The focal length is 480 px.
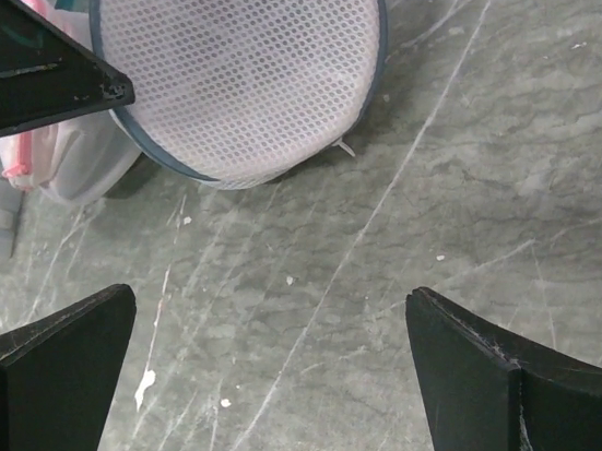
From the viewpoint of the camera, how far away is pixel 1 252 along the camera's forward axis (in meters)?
0.507

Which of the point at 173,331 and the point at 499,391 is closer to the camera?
the point at 499,391

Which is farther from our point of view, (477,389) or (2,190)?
(2,190)

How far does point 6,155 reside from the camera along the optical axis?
0.366m

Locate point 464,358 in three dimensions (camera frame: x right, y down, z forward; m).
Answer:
(0.035, 0.028, 0.101)

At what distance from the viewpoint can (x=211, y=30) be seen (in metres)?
0.264

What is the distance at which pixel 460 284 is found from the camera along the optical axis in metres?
0.251

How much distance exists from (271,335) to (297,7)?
0.198 metres

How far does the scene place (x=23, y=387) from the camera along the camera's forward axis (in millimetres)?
85

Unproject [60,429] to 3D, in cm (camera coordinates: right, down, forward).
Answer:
(-5.2, 4.4, 10.0)

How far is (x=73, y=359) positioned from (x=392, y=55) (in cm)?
26.7

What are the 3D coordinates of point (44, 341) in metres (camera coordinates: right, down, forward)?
(-0.053, 0.024, 0.095)

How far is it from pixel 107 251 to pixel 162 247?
72mm

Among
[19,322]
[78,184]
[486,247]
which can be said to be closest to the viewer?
[486,247]

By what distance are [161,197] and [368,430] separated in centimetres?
24.8

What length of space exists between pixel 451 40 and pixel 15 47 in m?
0.231

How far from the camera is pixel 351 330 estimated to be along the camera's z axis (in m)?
0.278

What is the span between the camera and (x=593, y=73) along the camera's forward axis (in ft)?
0.787

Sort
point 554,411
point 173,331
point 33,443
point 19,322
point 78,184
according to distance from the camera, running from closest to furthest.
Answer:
point 554,411
point 33,443
point 173,331
point 78,184
point 19,322

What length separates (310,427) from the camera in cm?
27.8

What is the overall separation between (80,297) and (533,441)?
430 mm

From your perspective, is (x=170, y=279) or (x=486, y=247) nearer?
(x=486, y=247)

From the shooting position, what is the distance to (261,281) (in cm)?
32.2
